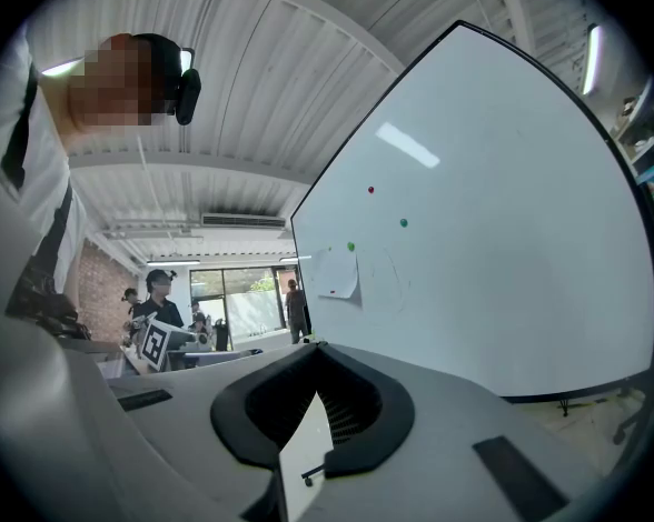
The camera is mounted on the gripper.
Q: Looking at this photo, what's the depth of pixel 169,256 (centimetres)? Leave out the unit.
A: 357.2
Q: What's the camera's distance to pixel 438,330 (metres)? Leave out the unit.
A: 0.402
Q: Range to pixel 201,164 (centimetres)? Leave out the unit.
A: 173.0
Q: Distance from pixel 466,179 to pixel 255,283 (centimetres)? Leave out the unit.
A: 547.8
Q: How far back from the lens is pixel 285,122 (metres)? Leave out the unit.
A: 1.693
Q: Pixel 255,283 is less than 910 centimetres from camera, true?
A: yes
